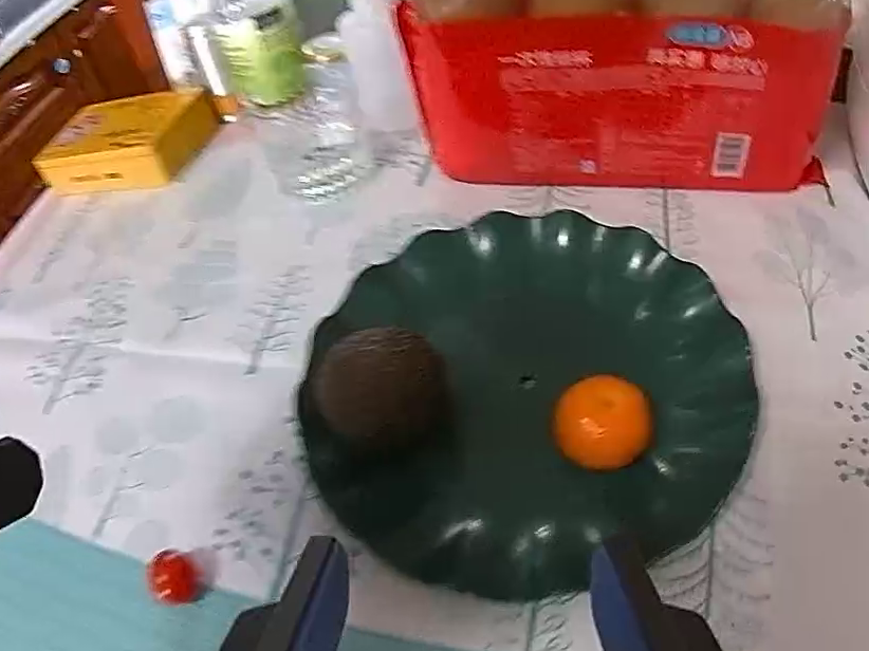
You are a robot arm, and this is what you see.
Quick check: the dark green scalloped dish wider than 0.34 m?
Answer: No.
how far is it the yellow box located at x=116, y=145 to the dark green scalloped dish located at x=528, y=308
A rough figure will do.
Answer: 0.42 m.
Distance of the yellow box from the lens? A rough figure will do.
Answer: 0.51 m.
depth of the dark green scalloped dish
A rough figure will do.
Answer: 0.38 m.
